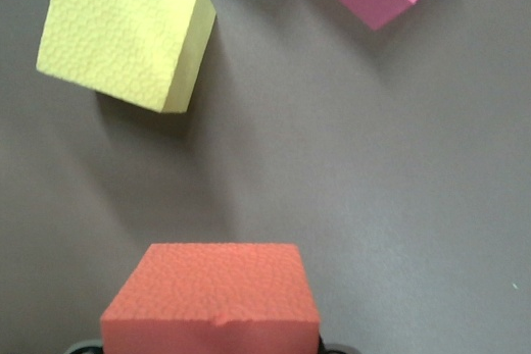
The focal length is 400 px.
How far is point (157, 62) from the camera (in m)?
0.17
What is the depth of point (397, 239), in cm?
24.9
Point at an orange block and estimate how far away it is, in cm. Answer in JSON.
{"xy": [209, 329], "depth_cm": 11.2}
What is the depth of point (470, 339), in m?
0.26
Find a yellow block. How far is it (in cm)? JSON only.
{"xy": [128, 27], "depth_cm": 16.7}
